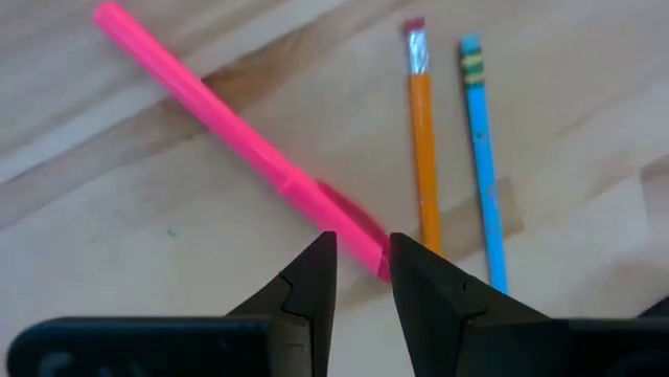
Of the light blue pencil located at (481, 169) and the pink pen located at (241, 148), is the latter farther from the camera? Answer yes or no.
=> No
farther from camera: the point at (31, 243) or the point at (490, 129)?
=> The point at (490, 129)
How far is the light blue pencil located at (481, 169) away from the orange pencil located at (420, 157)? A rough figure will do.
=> About 0.03 m
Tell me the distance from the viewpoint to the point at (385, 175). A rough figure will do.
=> About 0.14 m
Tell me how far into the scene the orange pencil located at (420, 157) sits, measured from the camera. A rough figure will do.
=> About 0.14 m
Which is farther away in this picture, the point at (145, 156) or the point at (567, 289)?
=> The point at (567, 289)
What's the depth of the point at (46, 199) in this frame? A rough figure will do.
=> About 0.11 m
